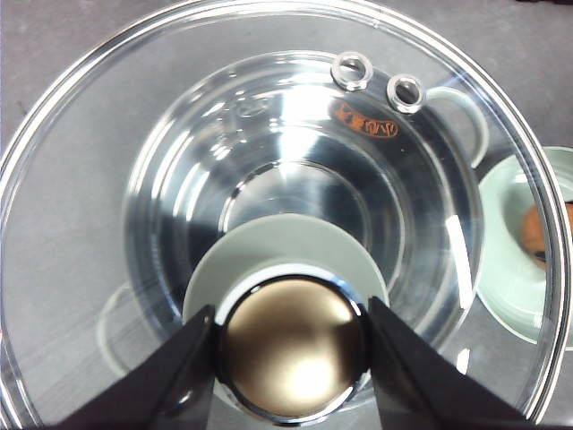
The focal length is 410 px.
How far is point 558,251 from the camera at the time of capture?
0.551 ft

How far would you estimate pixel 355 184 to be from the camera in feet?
1.235

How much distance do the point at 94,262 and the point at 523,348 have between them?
0.433 meters

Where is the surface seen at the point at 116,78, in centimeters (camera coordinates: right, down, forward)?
(-18.3, -13.8, 41.4)

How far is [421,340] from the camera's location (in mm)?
82

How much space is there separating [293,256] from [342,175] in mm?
276

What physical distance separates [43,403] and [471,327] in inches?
16.25

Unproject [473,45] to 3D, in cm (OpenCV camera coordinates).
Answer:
(19.5, -18.9, 45.6)

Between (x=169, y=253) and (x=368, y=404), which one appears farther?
(x=169, y=253)

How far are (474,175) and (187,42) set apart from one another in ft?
1.028

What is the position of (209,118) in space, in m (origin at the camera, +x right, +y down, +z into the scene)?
(-0.065, -0.069, 0.295)

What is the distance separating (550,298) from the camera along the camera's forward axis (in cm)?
17.0

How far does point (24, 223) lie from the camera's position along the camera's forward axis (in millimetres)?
389

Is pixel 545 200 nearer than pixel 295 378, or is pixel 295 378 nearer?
pixel 295 378

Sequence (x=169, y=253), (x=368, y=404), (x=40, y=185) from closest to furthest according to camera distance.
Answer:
1. (x=368, y=404)
2. (x=169, y=253)
3. (x=40, y=185)

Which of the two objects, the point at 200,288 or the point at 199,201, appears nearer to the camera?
the point at 200,288

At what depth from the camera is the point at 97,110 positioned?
16.08 inches

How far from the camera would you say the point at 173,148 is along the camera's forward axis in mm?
282

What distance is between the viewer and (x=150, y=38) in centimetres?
16.6

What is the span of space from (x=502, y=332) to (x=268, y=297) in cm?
40.2

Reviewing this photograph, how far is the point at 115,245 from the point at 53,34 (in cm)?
22.7

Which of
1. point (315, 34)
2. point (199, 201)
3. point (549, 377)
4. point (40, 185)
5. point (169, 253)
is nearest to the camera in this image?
point (549, 377)

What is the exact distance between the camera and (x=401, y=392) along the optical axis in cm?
7.3
